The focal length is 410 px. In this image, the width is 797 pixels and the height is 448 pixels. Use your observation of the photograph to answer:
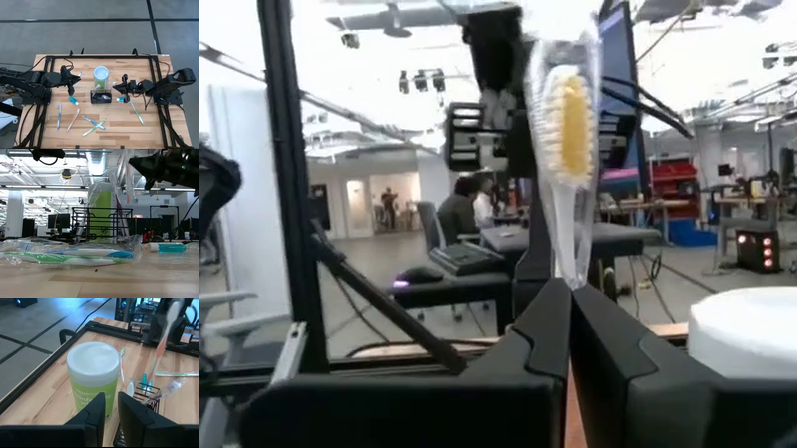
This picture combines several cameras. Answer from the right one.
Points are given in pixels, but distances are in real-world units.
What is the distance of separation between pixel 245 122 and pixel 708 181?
531.1 cm

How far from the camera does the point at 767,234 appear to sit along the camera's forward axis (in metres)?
4.17

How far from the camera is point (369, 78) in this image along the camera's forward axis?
492.0 centimetres

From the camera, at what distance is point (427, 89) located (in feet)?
16.48

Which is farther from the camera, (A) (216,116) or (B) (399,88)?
(B) (399,88)

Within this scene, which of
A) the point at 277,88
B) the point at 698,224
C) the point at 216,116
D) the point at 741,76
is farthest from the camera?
the point at 698,224

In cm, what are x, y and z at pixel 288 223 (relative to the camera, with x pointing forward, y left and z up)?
(61.2, 30.3, 0.1)

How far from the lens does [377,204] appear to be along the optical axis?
16.870 feet

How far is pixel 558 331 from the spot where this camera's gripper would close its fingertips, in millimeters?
36

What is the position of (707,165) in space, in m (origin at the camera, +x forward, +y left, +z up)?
(5.297, -2.860, 0.794)

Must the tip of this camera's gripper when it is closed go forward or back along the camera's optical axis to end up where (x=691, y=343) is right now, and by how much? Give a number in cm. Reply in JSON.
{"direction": "forward", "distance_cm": 7.6}

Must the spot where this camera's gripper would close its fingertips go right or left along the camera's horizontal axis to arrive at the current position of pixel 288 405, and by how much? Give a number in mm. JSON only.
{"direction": "left", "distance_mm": 37}

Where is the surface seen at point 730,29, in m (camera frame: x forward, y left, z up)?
(4.759, -2.885, 2.423)

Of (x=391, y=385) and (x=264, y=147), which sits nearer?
(x=391, y=385)

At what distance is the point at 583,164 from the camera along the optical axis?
0.11m

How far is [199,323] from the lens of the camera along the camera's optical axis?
0.70m

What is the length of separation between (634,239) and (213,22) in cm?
383.1

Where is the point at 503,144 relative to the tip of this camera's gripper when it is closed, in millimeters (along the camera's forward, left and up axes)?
(240, 14, 88)

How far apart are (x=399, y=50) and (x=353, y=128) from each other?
1.10 meters

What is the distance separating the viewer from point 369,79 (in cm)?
495.1

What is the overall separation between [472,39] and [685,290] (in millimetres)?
4086

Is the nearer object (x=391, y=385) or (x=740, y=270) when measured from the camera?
(x=391, y=385)

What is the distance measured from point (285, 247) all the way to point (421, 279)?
1.453 ft

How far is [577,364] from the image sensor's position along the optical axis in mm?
86

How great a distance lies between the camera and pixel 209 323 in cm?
119.4

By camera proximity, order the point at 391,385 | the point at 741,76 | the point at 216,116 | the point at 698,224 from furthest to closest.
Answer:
the point at 698,224 > the point at 741,76 > the point at 216,116 > the point at 391,385

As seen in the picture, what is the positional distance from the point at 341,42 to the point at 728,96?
4.71 meters
